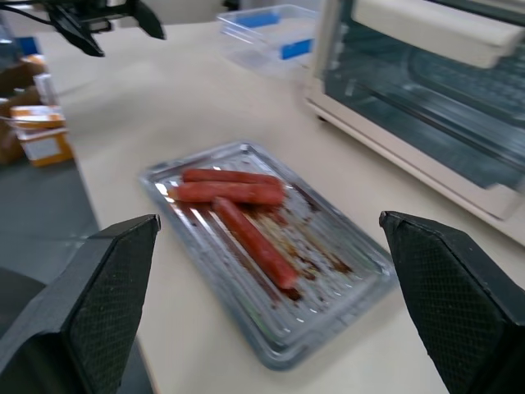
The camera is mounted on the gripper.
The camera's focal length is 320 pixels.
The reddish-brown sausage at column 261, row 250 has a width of 19 mm.
